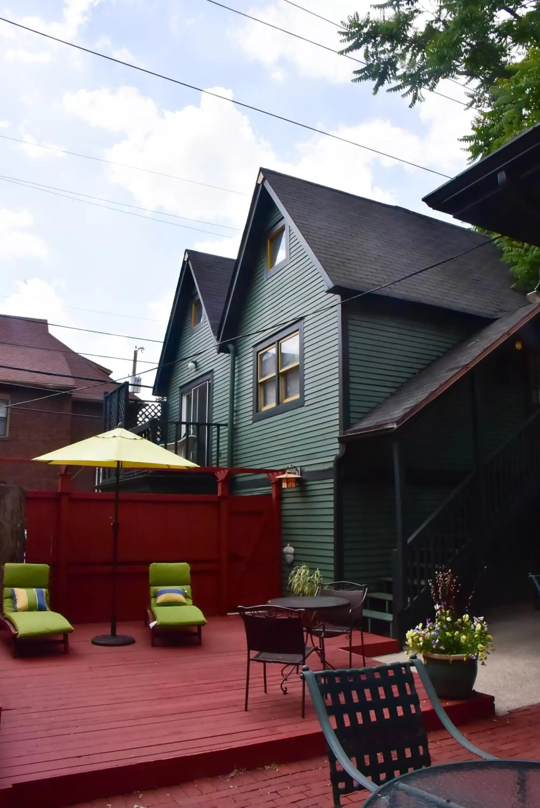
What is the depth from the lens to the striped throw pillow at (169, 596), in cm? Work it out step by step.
Edge pixels: (155, 598), (186, 597)
Physical size across the view ≈ 40.3 cm
Apparent size = sqrt((186 - 155)^2 + (598 - 597)^2) = 31 px
Focal length ≈ 620 px
Depth = focal length * physical size / apparent size = 620 * 40.3 / 31 = 806.0 cm
